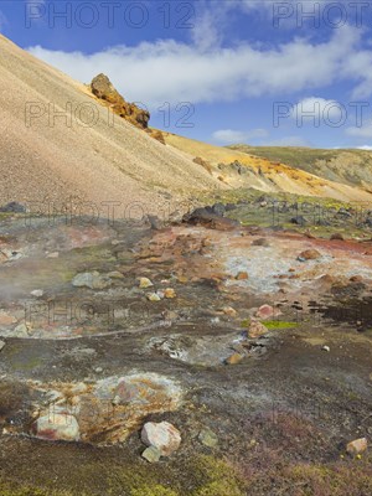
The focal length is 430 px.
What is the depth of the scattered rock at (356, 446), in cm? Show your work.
Endpoints: (345, 446), (368, 446)
Real span ≈ 26.4 cm
Apparent span = 368 - 345 = 23 px
Distance from the camera = focal length · real span / apparent span = 430 · 26.4 / 23 = 493.6 cm
